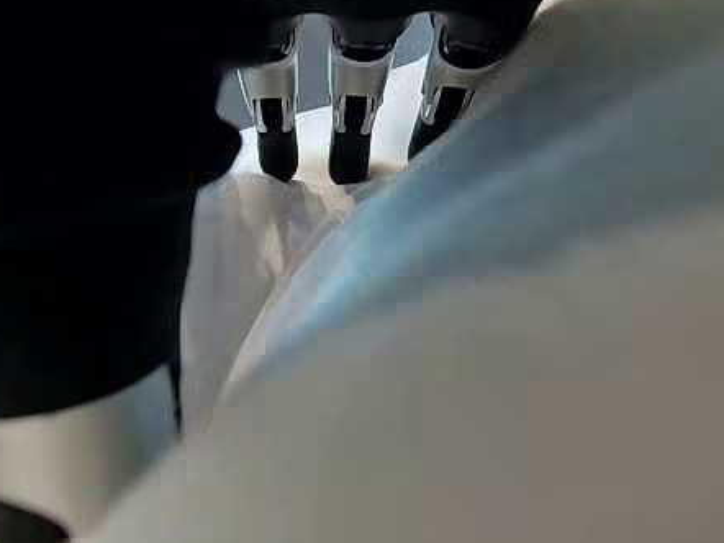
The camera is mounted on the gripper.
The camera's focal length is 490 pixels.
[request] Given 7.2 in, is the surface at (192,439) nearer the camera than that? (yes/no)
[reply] yes
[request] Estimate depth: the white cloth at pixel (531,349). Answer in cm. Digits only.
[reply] 6.4
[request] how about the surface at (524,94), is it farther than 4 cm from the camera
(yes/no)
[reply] yes
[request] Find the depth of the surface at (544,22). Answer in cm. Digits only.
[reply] 10.9
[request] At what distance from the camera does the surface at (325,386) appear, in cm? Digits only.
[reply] 7.5
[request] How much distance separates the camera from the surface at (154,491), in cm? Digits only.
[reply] 6.6
